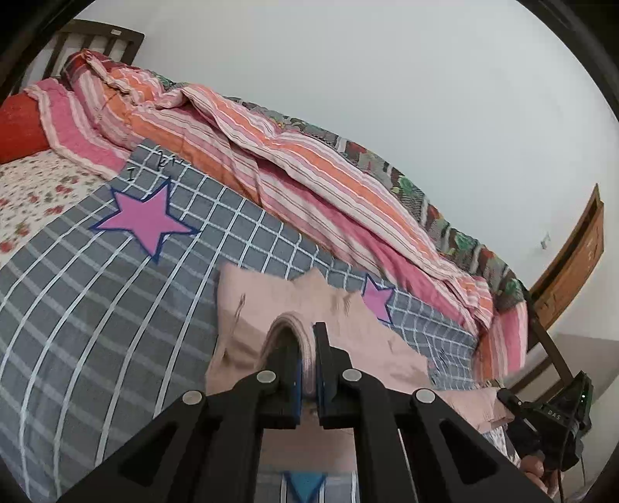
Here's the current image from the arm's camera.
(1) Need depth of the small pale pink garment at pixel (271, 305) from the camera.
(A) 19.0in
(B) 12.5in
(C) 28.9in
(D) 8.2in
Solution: B
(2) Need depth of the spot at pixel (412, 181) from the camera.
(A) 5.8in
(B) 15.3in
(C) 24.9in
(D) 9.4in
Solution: C
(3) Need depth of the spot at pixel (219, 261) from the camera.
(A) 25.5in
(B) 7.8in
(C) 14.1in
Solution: C
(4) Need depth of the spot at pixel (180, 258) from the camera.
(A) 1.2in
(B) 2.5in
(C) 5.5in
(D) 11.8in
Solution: D
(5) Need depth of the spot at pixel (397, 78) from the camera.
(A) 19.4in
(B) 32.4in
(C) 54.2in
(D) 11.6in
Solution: A
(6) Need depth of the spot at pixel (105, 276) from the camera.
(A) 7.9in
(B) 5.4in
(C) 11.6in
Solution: A
